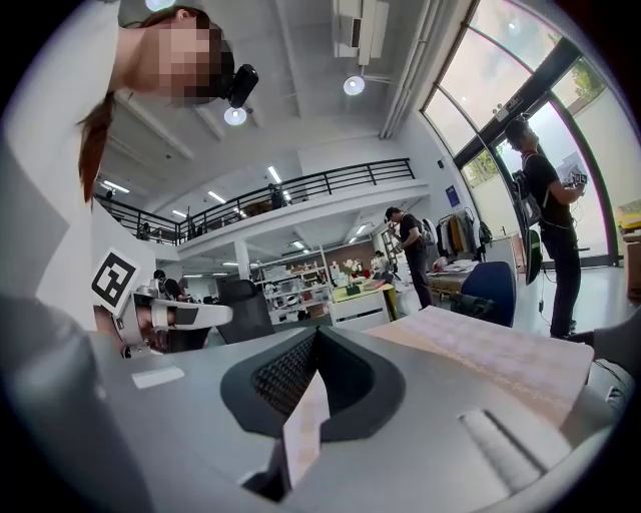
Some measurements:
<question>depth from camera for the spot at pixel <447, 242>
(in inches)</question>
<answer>108.8 in.</answer>
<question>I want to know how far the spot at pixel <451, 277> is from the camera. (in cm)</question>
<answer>218.9 cm.</answer>
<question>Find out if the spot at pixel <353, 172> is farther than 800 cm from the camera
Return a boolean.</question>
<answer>False</answer>
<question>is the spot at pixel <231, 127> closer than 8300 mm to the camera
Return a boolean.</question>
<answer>True</answer>
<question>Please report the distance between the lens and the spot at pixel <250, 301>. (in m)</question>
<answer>1.208 m.</answer>
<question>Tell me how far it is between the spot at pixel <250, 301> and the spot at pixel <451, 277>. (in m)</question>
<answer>3.104 m.</answer>
